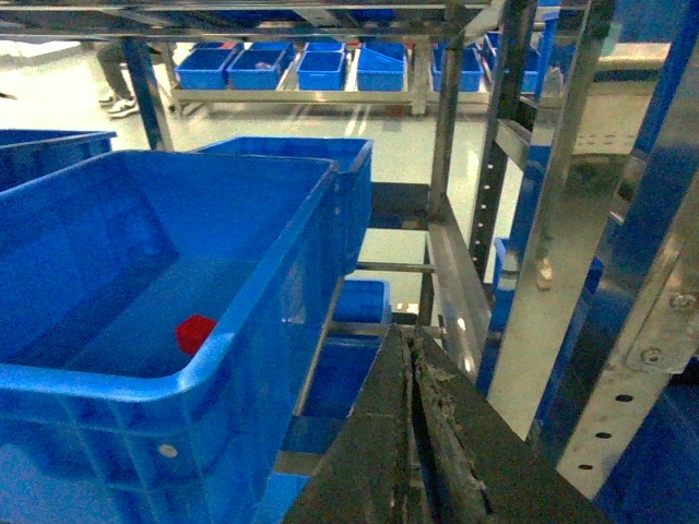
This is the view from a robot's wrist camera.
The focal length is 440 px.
I'm wondering how far the box at (x=235, y=340) is from the surface at (x=588, y=98). No need to be exact. Spell it out.
Answer: two hundred twelve millimetres
What is the true 3D distance from the surface at (x=176, y=480) to the surface at (x=277, y=425)? No need to be exact. Spell it out.
Answer: one hundred thirty-two millimetres
Of the surface at (x=228, y=451) and the surface at (x=156, y=320), which has the smaller depth?
Answer: the surface at (x=228, y=451)
What's the as-the-crow-flies distance from the surface at (x=351, y=209) to the surface at (x=228, y=451)? No need to be exact. Spell it out.
Answer: four hundred seventeen millimetres
What's the distance to the box at (x=235, y=340) from the camera position? No need to be exact. Spell it out.
Answer: two hundred forty-three millimetres
What distance separates the surface at (x=176, y=480) from the camera? No need to be exact. Spell it out.
Answer: two hundred thirty-one millimetres
What's the distance from my viewpoint to the surface at (x=588, y=98)? No need to be exact. Spell it out.
Answer: one hundred ninety-two millimetres
